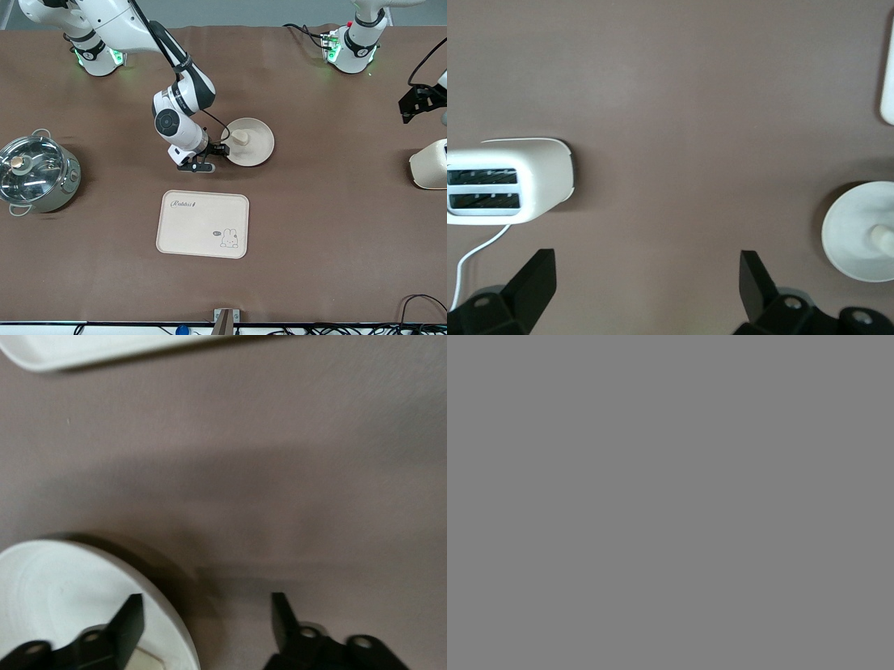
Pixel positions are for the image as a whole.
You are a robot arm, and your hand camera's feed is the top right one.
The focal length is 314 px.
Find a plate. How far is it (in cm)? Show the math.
Pixel: (854, 256)
Edges: (872, 182), (872, 282)
Apparent size = 282 - 182 = 100 px
Actual size ≈ 19.8 cm
Depth = focal length · actual size / apparent size = 314 · 19.8 / 100 = 62.2 cm
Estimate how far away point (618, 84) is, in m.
0.623
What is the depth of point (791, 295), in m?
0.111
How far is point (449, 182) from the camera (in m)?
0.540
